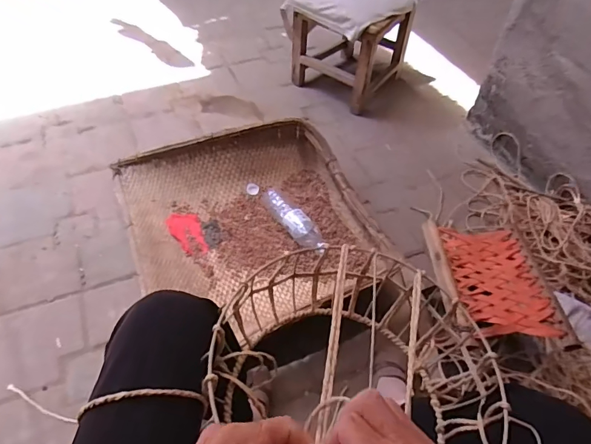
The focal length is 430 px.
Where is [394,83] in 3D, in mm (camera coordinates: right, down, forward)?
(377, -527, 1651)

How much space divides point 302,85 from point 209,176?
61.6 centimetres

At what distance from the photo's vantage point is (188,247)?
1.071 m

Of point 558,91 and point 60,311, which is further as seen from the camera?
point 558,91

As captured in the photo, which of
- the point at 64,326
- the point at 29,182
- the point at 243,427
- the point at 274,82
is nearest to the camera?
the point at 243,427

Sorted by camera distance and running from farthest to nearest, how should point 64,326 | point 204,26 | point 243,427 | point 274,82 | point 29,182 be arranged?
point 204,26
point 274,82
point 29,182
point 64,326
point 243,427

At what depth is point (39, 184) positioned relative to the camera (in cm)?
126.0

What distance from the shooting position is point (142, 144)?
1.391 metres

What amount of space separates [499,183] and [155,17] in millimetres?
1608

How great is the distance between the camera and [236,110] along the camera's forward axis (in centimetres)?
151.2

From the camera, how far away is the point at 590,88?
1.068 metres

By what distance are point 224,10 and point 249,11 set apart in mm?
114

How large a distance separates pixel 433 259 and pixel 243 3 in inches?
67.51

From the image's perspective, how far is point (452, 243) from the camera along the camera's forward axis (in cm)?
89.9

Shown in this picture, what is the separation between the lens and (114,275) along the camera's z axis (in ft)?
3.437

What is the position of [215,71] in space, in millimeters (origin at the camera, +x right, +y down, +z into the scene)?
(-307, -578, 1672)

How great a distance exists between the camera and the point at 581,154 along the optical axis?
1.148 meters

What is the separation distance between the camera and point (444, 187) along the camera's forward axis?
1299 mm

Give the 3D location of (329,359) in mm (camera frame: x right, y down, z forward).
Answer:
(32, 130, 410)

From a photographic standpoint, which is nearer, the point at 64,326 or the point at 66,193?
the point at 64,326

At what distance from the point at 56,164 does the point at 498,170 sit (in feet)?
4.452

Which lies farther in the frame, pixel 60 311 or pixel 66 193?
pixel 66 193

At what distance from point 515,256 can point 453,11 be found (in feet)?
5.796
